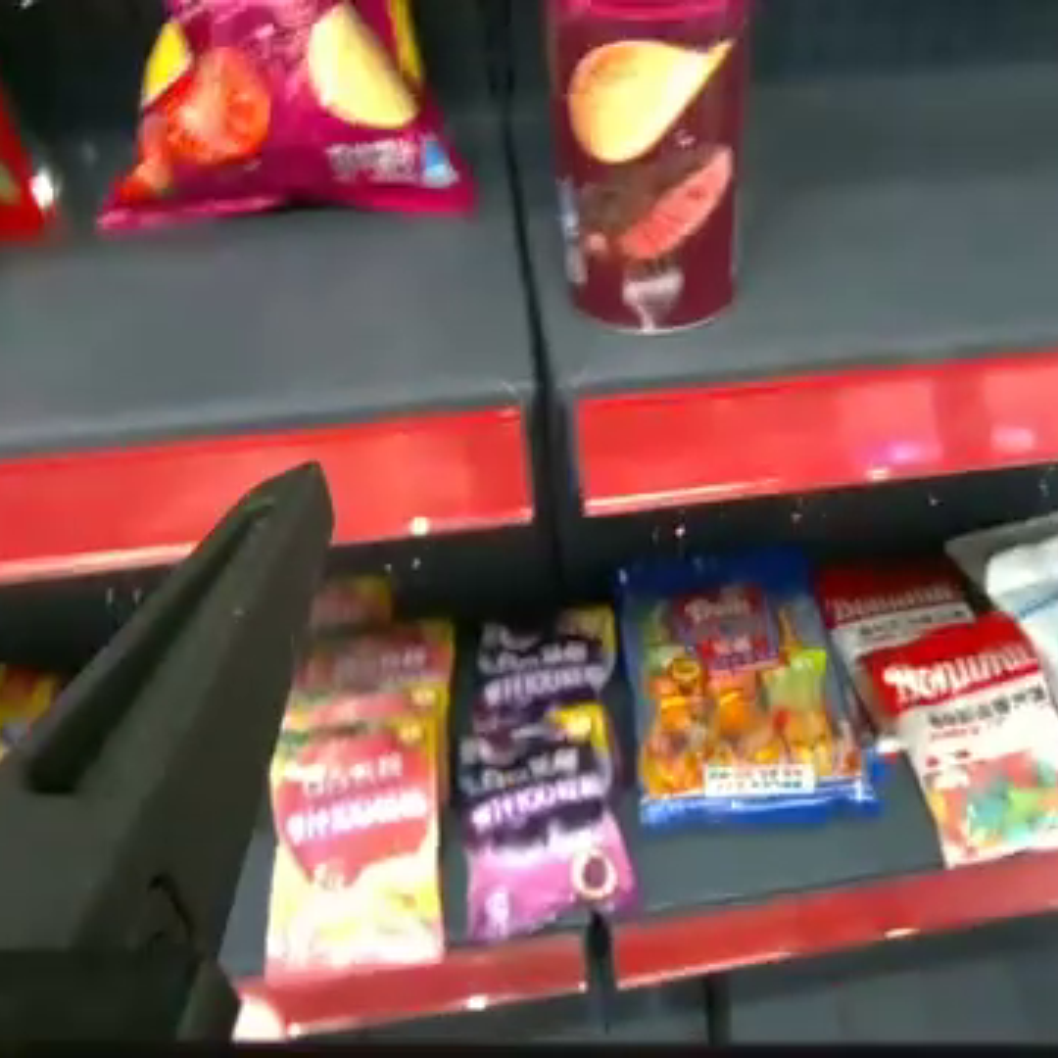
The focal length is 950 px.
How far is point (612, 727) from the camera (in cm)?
69.1
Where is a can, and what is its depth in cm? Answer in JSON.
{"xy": [648, 57], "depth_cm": 28.0}
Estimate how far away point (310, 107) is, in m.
0.40
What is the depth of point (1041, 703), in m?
0.67
